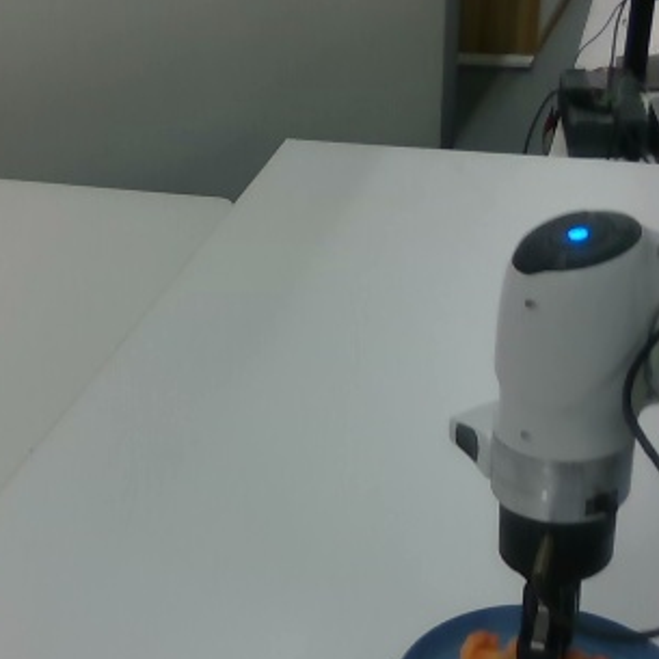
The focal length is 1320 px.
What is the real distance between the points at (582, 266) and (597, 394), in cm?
7.8
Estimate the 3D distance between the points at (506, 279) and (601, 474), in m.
0.133
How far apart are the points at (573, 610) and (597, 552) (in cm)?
5.5
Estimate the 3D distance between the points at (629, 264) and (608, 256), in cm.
1.4
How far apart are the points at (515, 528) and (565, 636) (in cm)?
9.7
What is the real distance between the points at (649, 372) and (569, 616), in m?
0.183
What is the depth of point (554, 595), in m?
0.860
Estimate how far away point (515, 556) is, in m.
0.861
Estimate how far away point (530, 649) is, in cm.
86.0
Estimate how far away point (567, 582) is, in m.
0.853
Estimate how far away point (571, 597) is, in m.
0.883
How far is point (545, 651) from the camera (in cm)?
85.6
